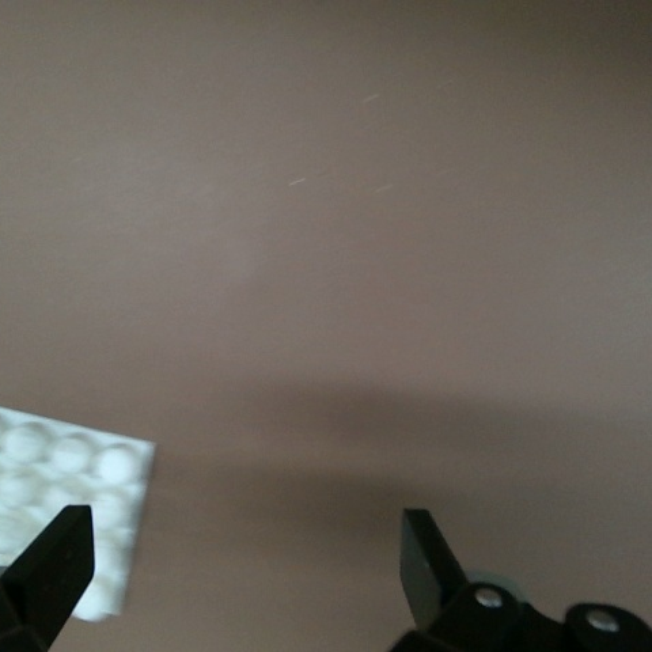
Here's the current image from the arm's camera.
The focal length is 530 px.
### Tell the distance of the fingers tips to the block. In inches, please.
10.4

